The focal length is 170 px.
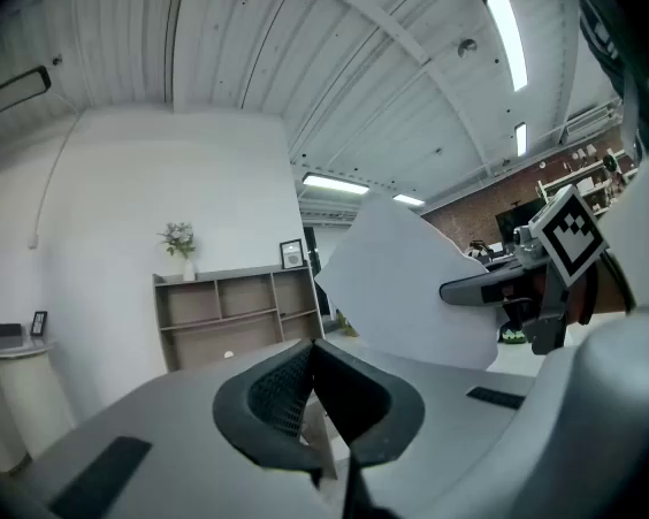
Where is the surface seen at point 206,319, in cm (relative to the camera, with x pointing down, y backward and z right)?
(34.8, -85.0, -67.0)

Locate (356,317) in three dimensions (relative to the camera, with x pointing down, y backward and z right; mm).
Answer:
(94, -278, 52)

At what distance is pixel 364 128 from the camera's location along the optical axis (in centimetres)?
200.0

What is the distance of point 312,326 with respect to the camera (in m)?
1.17

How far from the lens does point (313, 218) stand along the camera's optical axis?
443.3cm

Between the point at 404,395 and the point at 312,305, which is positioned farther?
the point at 312,305

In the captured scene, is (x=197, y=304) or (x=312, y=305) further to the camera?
(x=312, y=305)

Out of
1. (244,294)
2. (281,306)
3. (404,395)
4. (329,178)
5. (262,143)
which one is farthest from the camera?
(329,178)

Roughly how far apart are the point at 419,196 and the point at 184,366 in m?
5.73

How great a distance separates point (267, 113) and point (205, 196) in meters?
1.27

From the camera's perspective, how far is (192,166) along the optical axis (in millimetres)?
964

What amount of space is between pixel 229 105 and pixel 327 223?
3.79 metres

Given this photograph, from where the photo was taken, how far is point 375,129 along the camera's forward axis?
2071mm

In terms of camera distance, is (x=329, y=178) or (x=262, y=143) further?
(x=329, y=178)

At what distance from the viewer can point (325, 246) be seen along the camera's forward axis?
192.07 inches

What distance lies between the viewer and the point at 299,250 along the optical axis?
3.913ft

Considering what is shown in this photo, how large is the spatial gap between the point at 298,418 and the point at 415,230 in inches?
9.23

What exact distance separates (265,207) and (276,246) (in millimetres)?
313

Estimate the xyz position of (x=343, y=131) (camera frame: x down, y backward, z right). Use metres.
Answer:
(-1.706, -2.032, 0.277)

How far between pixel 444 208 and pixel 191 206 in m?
6.00

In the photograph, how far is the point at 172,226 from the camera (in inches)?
27.69

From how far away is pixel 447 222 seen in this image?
184.23 inches

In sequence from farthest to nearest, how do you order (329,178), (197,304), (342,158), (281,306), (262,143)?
(342,158)
(329,178)
(262,143)
(281,306)
(197,304)
